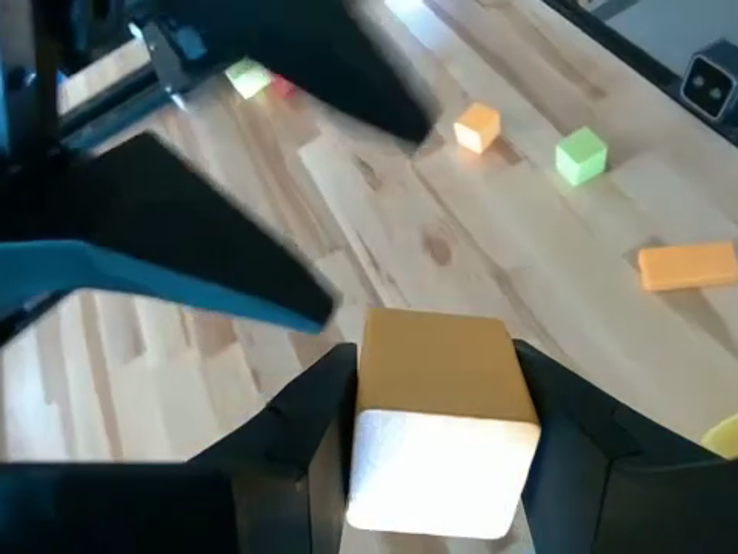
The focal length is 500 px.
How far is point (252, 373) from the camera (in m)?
0.44
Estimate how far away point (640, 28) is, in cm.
159.4
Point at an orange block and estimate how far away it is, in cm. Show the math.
Pixel: (700, 263)
Opposite edges: (687, 246), (691, 286)
Size in the image = √((691 - 687)² + (286 - 246)²) = 40 px
True size ≈ 3.0 cm
Distance from the camera = focal length · true size / size in the image = 500 · 3.0 / 40 = 37.5 cm
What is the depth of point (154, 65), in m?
0.66
